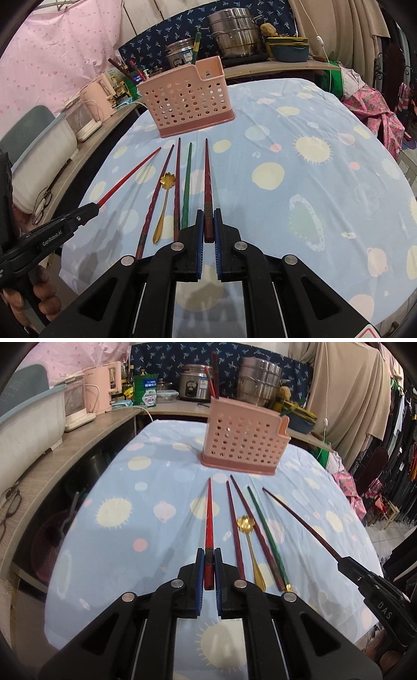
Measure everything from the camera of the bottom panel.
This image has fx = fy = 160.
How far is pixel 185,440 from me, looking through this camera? That's 40.9 centimeters.
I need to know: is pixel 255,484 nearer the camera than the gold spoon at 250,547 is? No.
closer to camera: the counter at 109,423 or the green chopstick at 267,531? The nearer one is the green chopstick.
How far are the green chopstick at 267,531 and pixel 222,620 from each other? The distance is about 14.8 centimeters.
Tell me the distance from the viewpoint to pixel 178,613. Its depth is about 6.2 centimeters.
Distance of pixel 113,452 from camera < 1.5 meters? Yes.
